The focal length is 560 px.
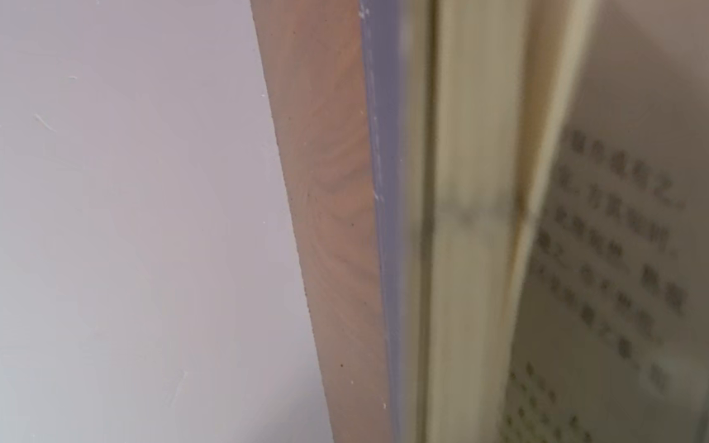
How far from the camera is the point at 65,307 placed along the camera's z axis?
0.534 metres

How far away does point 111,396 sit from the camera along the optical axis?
54.5 centimetres

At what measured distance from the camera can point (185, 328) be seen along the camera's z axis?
55.6cm

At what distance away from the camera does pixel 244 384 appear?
56.8cm

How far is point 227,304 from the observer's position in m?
0.562

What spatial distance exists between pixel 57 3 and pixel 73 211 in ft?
0.588

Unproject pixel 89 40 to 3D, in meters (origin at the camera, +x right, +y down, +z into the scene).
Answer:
(-0.245, -0.158, 0.528)

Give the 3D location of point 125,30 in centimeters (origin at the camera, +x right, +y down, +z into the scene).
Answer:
(-21.5, -16.9, 53.3)

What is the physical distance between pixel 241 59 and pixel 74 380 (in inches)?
12.80

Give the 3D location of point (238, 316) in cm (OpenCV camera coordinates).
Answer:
(-11.4, 8.8, 56.4)

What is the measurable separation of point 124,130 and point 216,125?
0.084 metres

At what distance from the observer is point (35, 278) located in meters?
0.527

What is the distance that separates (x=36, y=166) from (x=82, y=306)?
0.127 meters

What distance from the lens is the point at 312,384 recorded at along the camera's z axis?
0.580m

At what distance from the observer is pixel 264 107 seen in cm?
56.0

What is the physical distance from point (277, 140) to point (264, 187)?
0.060 metres

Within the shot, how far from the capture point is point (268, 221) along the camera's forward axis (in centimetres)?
56.6
